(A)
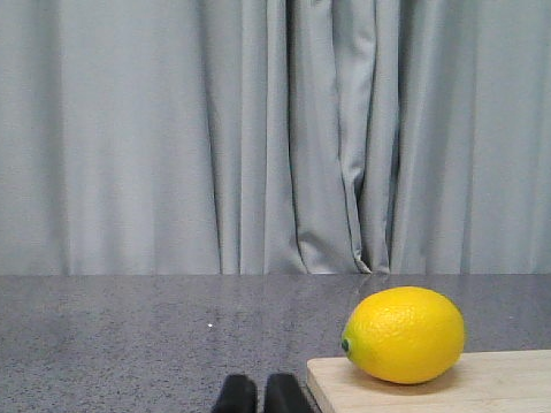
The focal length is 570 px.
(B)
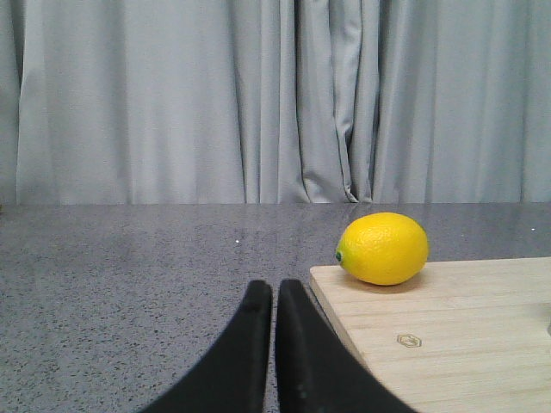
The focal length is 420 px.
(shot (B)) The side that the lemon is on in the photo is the right.
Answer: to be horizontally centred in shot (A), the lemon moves left.
